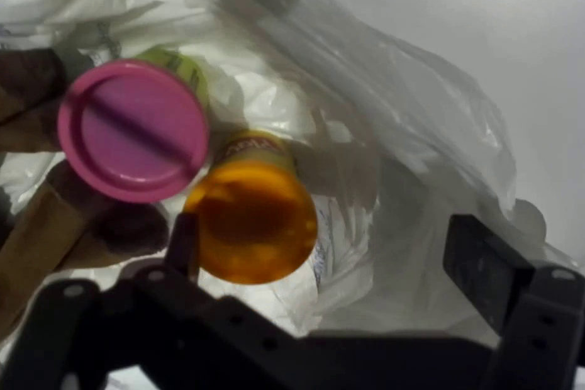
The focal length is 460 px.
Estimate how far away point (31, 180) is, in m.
0.219
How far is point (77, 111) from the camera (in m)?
0.157
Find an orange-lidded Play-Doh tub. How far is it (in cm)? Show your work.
Location: (251, 223)
Edges: (234, 153), (270, 282)
Span in pixels = √((270 - 234)² + (282 - 153)²) = 134 px
Actual span ≈ 5.1 cm
Distance from the camera = focal length × actual span / span in pixels = 460 × 5.1 / 134 = 17.5 cm
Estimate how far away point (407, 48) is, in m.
0.190
